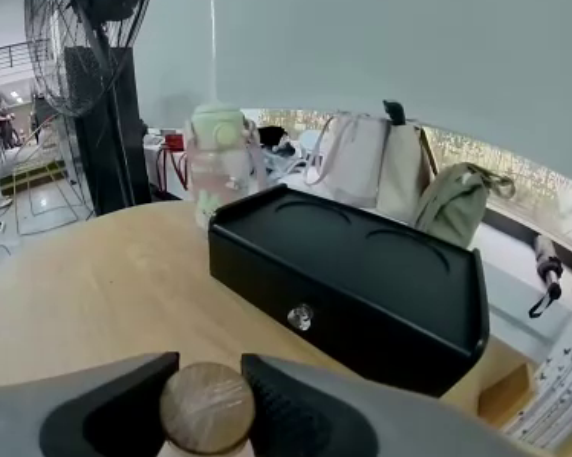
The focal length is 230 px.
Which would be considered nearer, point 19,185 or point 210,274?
point 210,274

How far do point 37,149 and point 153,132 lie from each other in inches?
67.33

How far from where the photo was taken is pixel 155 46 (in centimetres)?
120.3

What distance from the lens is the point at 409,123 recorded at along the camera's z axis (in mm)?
522

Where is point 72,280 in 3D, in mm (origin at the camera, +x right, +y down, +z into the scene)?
(-254, 64, 197)

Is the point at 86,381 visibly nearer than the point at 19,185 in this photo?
Yes

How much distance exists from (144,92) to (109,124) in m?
1.316

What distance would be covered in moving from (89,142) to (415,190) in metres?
1.469

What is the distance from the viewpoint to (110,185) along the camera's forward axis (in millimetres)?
1125

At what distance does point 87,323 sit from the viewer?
15.7 centimetres

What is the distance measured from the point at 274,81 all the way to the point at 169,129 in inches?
38.20

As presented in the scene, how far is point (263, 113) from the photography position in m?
1.048

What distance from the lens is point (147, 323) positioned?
0.582 feet

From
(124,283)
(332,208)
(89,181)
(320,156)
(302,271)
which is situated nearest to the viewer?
(302,271)

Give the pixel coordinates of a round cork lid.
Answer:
[205,407]

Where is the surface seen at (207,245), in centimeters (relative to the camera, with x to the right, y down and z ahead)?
(-10.7, 2.3, 30.3)

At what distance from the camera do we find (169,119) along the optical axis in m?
1.422

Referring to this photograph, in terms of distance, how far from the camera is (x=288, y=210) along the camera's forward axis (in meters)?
0.268
